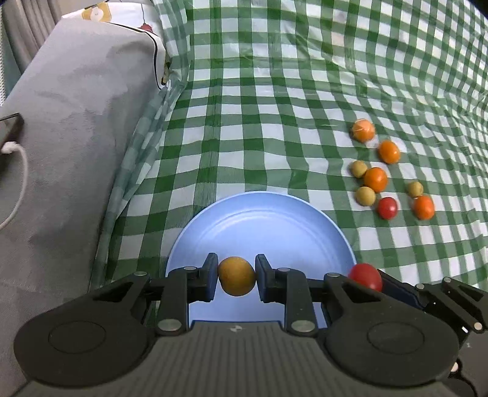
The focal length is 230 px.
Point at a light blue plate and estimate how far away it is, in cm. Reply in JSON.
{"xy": [262, 223], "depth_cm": 25.2}
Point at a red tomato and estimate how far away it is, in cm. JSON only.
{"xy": [387, 208], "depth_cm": 25.7}
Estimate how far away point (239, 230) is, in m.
0.25
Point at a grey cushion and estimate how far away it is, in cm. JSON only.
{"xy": [70, 122], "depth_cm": 17.5}
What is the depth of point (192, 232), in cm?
23.2
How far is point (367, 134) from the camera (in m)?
0.31
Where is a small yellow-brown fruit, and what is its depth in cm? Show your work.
Position in the image: (236, 275)
Opposite edges: (236, 256), (236, 296)
Apparent span = 296 - 256 = 40 px
Physical span ≈ 2.4 cm
Depth = focal length × physical span / apparent span = 230 × 2.4 / 40 = 13.8 cm
